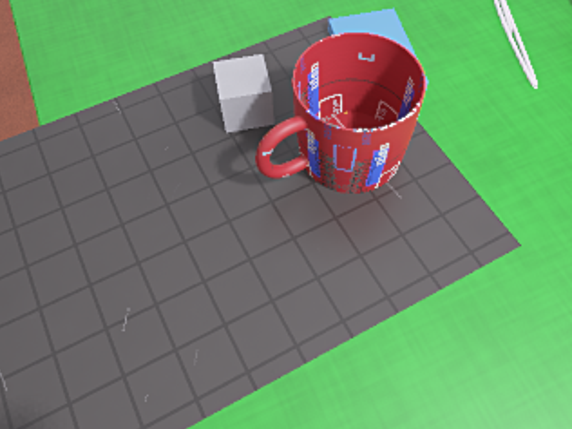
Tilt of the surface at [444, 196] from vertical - 90 deg
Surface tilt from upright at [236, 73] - 90 deg
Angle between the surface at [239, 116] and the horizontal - 90 deg
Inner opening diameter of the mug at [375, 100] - 0.087 m
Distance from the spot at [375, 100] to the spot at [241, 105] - 0.108 m
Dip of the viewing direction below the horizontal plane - 60 deg
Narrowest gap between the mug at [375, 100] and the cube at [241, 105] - 0.024 m
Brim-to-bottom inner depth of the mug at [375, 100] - 0.080 m
